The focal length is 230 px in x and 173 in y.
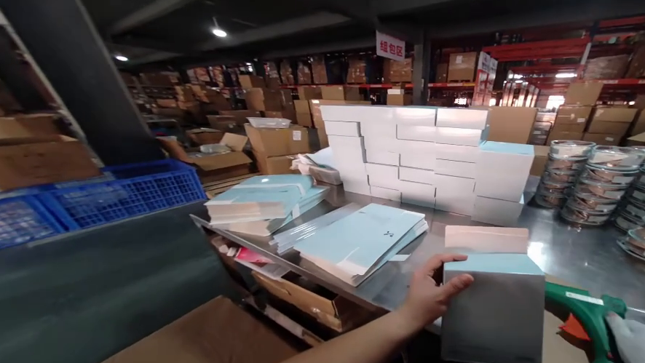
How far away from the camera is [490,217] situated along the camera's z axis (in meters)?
0.614

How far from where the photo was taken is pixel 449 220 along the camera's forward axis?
2.607 feet

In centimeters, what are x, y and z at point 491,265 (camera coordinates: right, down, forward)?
(23.5, 16.5, 27.8)

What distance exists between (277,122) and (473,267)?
324.8 cm

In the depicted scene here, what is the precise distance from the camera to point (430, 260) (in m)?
0.324

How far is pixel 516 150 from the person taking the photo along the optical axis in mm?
495

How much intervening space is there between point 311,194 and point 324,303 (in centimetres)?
51.3

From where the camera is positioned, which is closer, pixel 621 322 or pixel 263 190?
pixel 621 322

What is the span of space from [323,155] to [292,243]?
2.307 ft

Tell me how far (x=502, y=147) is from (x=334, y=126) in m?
0.586

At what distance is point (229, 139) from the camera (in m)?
3.651

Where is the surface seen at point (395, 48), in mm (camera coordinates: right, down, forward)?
(1385, -3565, 4385)

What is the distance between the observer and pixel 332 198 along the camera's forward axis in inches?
48.01

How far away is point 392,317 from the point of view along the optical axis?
31.5 centimetres

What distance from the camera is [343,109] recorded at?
0.824m

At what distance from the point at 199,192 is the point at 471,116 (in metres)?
3.067

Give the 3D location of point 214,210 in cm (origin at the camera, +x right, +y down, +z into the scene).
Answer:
(-28.4, 10.8, 83.0)

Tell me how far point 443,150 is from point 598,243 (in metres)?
0.625

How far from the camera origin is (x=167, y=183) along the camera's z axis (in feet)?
9.419
